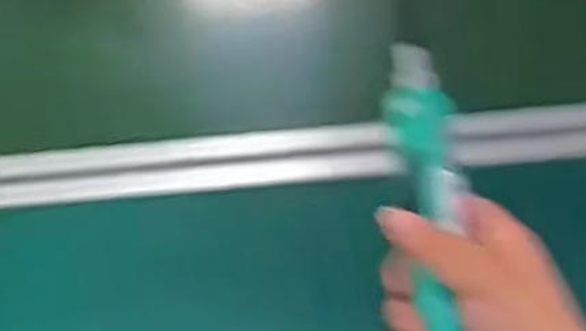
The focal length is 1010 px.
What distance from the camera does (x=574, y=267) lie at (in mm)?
675

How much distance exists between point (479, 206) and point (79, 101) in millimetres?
1067

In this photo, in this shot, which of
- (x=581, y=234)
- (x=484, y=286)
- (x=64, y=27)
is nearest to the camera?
(x=484, y=286)

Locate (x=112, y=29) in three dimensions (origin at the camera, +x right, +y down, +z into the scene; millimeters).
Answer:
(-264, -198, 1474)

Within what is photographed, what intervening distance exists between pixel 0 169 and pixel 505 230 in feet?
1.03

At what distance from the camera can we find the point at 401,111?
1.866 feet

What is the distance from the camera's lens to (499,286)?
508 mm

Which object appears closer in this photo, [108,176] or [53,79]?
[108,176]

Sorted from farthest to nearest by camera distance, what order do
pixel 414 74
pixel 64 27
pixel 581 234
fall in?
pixel 64 27 → pixel 581 234 → pixel 414 74

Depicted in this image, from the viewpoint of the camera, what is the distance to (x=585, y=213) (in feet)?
2.12

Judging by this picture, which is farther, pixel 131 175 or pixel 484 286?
pixel 131 175

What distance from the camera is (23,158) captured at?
2.095ft

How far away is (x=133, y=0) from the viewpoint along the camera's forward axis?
146.4 cm

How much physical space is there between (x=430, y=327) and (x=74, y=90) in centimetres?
108.3

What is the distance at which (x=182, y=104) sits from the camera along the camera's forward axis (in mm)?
1692

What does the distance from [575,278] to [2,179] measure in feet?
1.26

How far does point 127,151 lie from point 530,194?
271 mm

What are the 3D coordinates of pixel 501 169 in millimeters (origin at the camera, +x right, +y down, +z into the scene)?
(143, 3, 696)

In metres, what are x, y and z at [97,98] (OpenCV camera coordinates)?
(-0.296, -0.101, 1.522)

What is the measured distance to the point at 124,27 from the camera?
1.48 metres

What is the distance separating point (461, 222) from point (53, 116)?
3.545 ft

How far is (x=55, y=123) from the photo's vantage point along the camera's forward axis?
5.002ft

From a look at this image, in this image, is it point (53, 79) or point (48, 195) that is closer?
point (48, 195)
